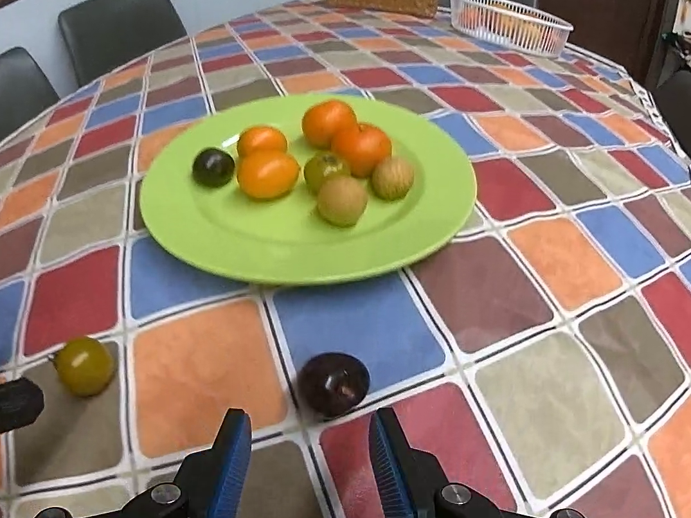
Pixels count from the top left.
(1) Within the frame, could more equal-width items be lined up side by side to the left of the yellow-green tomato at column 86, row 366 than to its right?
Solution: No.
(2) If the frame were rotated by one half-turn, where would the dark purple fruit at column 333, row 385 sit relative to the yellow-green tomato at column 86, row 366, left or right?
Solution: Left.
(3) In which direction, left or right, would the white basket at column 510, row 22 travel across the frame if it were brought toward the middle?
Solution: Left.
